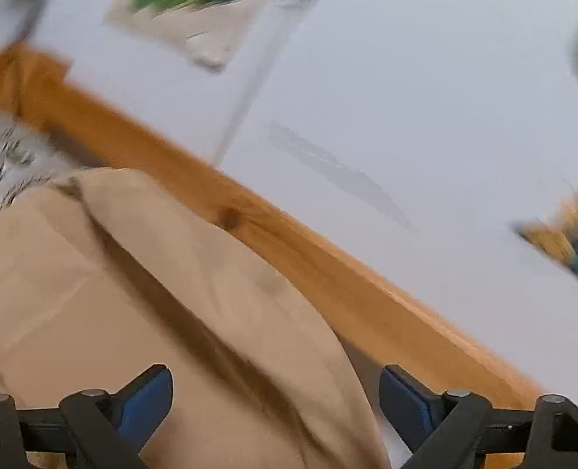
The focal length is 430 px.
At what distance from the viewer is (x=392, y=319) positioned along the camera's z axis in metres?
0.33

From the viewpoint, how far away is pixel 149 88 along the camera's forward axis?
0.52 m

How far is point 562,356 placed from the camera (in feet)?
1.07

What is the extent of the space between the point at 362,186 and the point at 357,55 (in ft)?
0.44

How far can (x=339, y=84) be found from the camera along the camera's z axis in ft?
1.36

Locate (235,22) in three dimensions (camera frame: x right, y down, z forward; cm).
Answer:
(-6.0, -24.6, 46.4)

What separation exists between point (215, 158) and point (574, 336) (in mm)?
403

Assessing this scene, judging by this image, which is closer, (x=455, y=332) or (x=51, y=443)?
(x=51, y=443)

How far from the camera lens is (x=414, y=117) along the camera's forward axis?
0.39 metres

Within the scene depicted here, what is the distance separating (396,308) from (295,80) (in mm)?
253

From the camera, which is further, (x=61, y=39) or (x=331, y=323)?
(x=61, y=39)

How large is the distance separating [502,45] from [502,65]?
2.0cm

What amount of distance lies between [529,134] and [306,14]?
25.6cm

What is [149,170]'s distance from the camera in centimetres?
42.7

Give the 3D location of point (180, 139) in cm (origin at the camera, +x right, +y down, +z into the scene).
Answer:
(-12.6, -11.2, 49.5)

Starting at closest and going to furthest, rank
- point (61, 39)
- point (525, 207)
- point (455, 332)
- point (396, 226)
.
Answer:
point (455, 332), point (525, 207), point (396, 226), point (61, 39)

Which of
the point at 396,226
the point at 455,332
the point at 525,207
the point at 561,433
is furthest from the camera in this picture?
the point at 396,226

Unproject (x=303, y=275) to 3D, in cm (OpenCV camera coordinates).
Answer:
(1.2, 3.3, 35.5)

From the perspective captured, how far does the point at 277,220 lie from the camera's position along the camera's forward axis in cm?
36.8

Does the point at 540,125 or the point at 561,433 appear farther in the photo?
the point at 540,125

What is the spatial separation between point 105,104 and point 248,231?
0.824 feet

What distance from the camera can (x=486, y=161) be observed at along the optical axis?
1.176 feet

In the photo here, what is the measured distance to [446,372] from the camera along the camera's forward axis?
30.5 cm
